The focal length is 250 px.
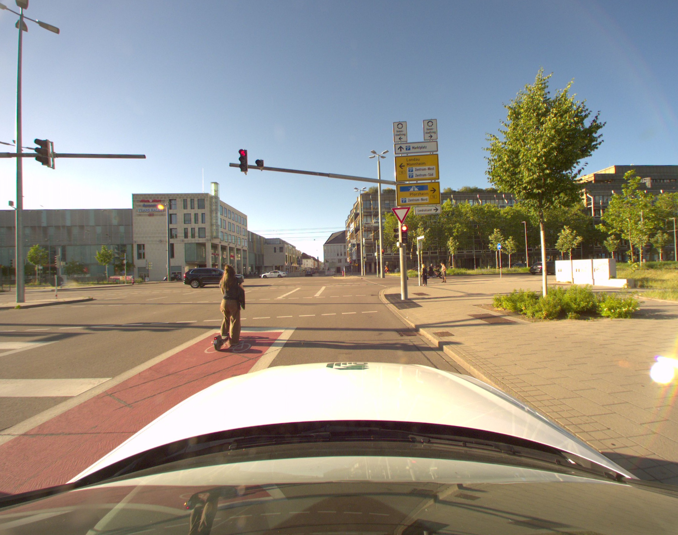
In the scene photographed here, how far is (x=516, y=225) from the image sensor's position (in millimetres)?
59624

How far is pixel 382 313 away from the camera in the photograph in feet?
26.8

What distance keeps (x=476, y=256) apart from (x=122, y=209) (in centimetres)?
8925

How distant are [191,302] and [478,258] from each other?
7356 centimetres

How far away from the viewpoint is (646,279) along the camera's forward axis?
13610 mm

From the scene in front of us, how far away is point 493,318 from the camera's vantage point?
21.3ft

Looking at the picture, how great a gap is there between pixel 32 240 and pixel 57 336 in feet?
275

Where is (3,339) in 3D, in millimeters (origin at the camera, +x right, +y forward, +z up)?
(-7689, 5739, -1636)

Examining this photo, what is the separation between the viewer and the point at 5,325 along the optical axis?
23.8 ft

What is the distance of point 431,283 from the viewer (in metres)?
20.0

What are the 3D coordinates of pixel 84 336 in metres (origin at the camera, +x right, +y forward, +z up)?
(-5.96, 5.84, -1.60)

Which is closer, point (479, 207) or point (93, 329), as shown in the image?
point (93, 329)

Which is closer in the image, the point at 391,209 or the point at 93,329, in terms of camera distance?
the point at 93,329

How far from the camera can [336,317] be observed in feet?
25.0

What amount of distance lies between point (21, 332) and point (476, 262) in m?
66.4

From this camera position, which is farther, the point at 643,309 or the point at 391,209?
the point at 391,209

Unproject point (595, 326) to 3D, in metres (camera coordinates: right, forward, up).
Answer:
(5.14, 5.18, -1.23)

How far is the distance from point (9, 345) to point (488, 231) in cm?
6460

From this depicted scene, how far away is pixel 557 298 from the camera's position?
6.73m

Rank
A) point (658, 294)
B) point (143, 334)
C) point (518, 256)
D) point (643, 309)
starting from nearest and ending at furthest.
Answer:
point (143, 334) → point (643, 309) → point (658, 294) → point (518, 256)

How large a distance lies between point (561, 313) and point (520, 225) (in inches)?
2464

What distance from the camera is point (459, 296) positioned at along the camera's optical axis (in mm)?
10963

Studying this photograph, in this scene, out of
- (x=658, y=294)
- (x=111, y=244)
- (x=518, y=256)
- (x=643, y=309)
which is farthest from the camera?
(x=518, y=256)
